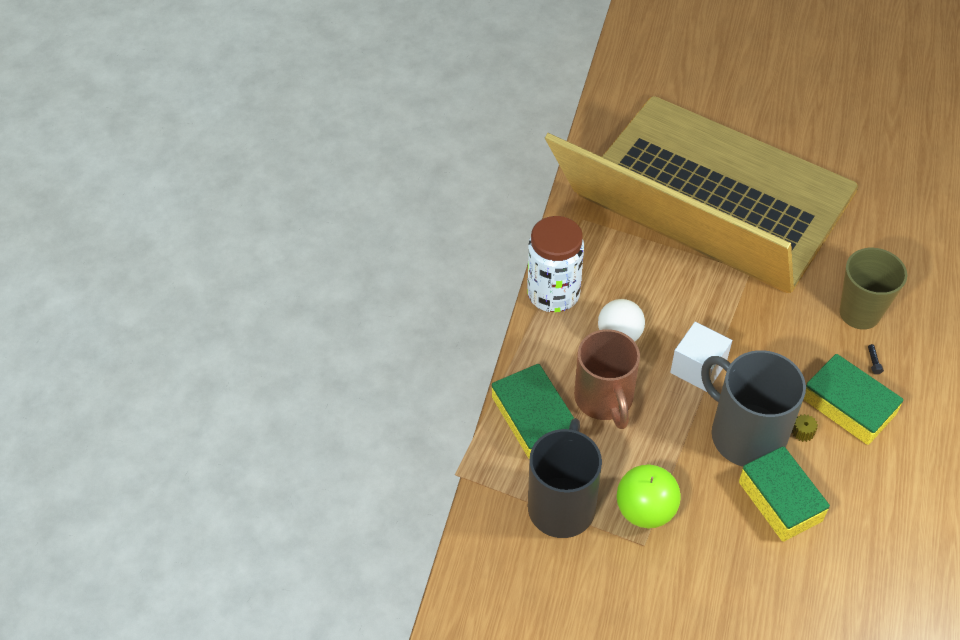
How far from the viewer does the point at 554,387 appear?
145.9cm

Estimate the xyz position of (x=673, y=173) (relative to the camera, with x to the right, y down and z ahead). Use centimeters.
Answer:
(26.2, -19.8, 168.1)

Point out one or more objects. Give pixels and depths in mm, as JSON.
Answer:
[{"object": "mug", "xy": [606, 362], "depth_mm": 1488}, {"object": "jar", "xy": [555, 264], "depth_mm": 1479}]

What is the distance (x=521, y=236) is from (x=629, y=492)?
1.16 metres

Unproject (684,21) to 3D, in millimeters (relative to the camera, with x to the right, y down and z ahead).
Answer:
(309, -452, 1882)

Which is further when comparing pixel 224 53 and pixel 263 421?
pixel 224 53

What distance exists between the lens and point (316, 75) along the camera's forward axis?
8.930 feet

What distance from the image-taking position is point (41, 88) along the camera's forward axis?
106.67 inches

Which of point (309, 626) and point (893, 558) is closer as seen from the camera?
point (893, 558)

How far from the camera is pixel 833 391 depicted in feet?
4.75

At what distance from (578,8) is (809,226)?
136.8cm

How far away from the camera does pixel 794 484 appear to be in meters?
1.37

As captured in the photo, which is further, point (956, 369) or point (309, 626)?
point (309, 626)

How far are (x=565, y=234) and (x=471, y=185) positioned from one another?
1.06m

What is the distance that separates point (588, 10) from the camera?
2837 millimetres

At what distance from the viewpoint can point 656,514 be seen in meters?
1.34

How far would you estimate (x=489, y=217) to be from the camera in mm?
2474

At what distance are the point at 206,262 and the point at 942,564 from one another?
152.9 centimetres
